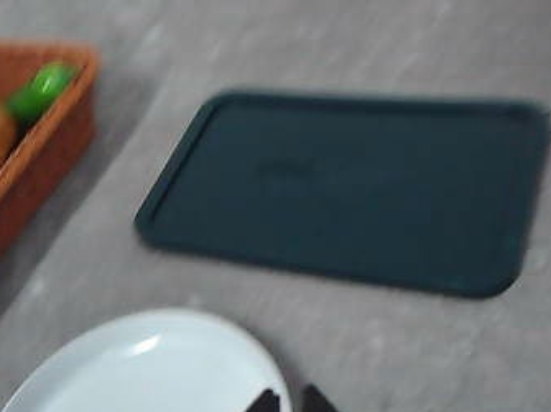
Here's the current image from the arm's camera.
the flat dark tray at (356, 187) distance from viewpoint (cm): 50.0
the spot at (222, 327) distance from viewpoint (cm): 43.7
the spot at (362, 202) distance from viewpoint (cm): 48.9
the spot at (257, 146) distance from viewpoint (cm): 55.5
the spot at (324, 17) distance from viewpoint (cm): 64.8
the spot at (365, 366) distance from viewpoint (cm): 41.3
